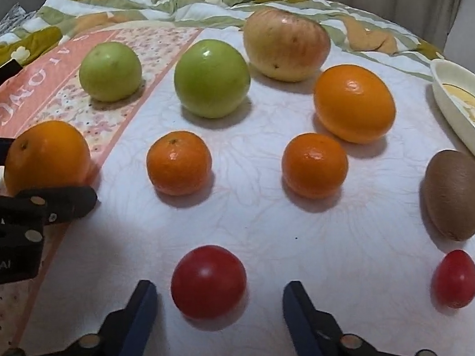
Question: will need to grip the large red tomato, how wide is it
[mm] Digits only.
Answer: 32

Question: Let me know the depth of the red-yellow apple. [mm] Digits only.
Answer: 167

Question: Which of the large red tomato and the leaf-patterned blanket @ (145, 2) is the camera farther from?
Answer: leaf-patterned blanket

